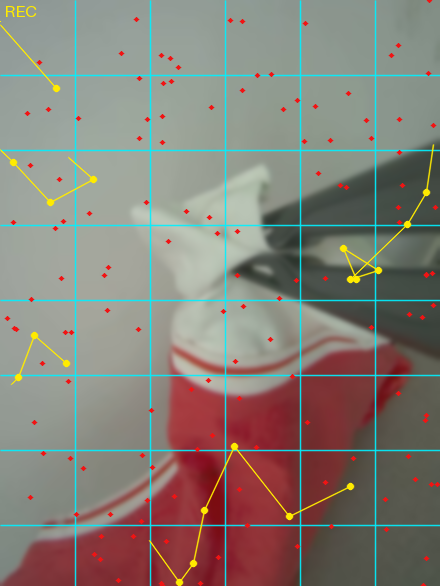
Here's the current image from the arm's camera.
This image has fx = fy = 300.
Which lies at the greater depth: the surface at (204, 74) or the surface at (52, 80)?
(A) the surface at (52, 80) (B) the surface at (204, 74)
B
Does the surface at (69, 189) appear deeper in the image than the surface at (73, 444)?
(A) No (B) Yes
A
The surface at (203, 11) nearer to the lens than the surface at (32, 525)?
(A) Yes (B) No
A
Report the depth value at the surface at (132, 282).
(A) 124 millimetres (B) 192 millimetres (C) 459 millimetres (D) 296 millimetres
D
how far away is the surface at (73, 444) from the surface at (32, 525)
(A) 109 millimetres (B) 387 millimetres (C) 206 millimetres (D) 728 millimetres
A
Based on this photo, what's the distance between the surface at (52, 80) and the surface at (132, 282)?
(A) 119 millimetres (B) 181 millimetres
B
